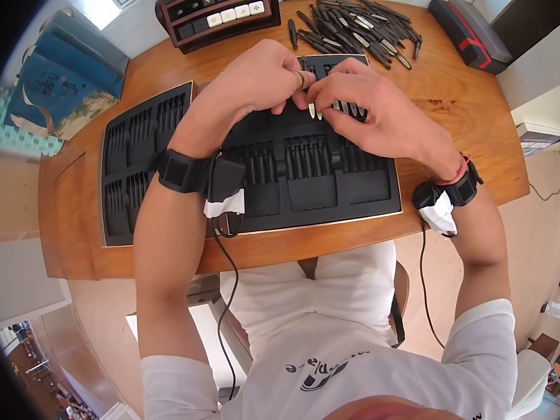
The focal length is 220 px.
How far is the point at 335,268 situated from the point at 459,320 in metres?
0.306

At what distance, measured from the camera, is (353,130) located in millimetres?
196

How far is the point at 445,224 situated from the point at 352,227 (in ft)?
0.415

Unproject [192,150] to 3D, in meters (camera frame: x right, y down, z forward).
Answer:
(-0.079, -0.052, 0.175)

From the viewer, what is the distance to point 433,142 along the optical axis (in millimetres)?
171

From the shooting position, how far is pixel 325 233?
27.4 cm

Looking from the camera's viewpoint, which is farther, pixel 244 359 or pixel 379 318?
pixel 244 359

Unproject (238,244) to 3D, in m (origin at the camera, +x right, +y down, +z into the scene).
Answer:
(-0.056, 0.046, 0.283)

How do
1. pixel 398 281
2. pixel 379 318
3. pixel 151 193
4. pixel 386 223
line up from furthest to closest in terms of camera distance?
pixel 398 281, pixel 379 318, pixel 386 223, pixel 151 193

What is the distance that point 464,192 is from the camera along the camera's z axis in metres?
0.180

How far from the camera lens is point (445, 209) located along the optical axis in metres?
0.202

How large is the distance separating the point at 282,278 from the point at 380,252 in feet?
0.788

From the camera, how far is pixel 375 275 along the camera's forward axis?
43.3 centimetres

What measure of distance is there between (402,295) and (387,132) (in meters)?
0.501

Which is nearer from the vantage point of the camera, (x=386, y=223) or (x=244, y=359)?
(x=386, y=223)

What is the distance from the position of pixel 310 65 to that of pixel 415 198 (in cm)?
23.3

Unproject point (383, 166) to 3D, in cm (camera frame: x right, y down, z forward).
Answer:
(13.4, -5.8, 25.4)

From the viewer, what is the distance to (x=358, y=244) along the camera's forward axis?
271 mm

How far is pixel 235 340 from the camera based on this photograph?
532mm

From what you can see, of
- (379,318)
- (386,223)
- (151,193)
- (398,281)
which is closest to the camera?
(151,193)

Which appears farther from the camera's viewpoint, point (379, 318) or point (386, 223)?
point (379, 318)

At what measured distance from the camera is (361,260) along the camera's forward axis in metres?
0.455

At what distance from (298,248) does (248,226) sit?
72 mm
